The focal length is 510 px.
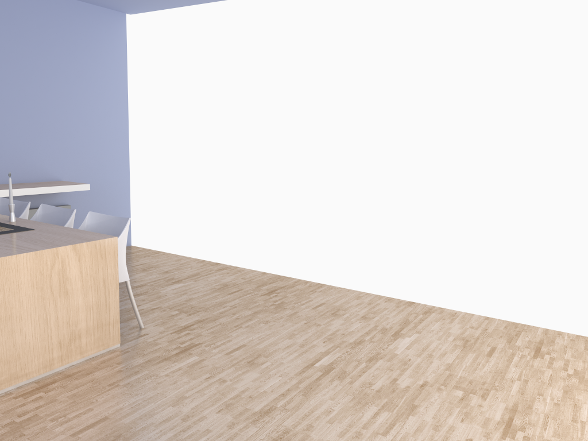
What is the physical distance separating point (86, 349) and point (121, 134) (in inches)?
136

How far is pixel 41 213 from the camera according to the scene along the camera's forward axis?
3967mm

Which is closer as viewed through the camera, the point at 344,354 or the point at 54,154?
the point at 344,354

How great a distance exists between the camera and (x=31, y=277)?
271 centimetres

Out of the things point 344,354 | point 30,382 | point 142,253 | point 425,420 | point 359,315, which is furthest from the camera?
point 142,253

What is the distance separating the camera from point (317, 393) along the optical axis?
2.75m

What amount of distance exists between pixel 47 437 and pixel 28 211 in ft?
7.56

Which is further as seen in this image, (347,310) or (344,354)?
(347,310)

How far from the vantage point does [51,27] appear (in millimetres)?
5071

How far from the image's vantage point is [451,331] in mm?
3710

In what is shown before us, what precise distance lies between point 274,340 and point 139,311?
45.9 inches

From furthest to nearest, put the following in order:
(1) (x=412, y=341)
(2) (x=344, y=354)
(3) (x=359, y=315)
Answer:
(3) (x=359, y=315)
(1) (x=412, y=341)
(2) (x=344, y=354)

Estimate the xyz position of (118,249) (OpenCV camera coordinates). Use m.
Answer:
(-1.16, 0.19, 3.37)

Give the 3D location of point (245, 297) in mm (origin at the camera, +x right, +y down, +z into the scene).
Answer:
(-413, 658, 4337)

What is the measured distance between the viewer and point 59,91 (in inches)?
205

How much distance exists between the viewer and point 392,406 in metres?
2.63

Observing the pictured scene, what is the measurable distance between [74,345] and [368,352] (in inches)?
70.9

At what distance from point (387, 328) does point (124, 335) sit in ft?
6.06

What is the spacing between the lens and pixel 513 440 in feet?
7.76

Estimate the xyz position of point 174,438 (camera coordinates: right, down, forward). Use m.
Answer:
(-0.54, 0.98, 2.30)

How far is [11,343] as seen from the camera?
2.66 meters

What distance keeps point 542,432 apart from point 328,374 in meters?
1.13

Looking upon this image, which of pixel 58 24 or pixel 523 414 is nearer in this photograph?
pixel 523 414
